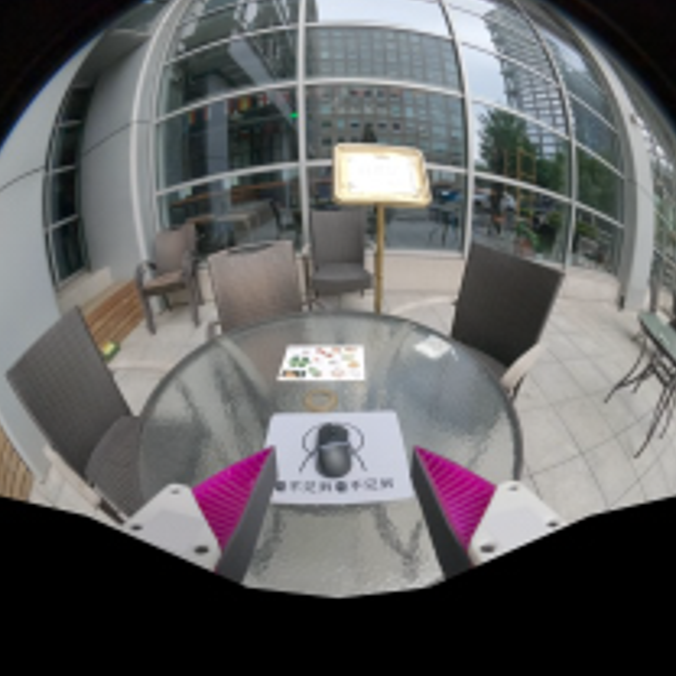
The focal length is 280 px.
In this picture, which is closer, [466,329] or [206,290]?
[466,329]

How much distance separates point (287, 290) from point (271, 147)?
211.9 centimetres

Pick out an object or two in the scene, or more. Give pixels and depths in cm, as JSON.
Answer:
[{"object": "white sheet", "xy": [333, 492], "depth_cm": 42.9}]

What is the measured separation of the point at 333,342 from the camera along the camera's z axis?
2.734ft

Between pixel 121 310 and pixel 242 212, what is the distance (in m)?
1.795

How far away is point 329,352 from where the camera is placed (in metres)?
0.791

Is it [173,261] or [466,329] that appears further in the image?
[173,261]

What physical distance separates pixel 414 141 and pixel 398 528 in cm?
328.7

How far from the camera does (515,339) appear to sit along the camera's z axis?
1154mm

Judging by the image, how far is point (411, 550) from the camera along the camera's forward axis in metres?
0.328

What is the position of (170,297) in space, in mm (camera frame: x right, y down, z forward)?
(-2065, -506, 3053)

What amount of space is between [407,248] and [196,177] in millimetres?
2719

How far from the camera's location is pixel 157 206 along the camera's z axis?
2.618m

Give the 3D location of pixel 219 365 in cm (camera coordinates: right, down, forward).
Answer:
(-33.7, 7.8, 75.8)

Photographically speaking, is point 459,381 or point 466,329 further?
point 466,329

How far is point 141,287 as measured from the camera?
229.1cm

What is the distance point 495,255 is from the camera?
46.64 inches

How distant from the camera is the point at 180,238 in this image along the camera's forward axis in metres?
2.648
